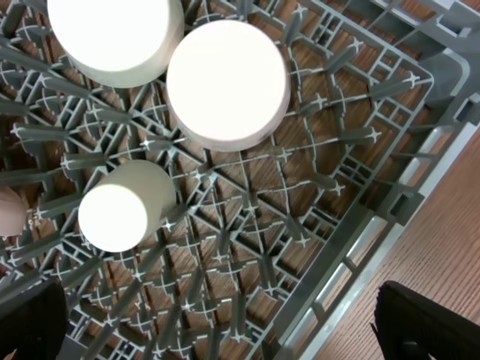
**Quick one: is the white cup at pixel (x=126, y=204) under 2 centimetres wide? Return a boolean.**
False

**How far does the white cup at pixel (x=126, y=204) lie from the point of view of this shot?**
25.7 centimetres.

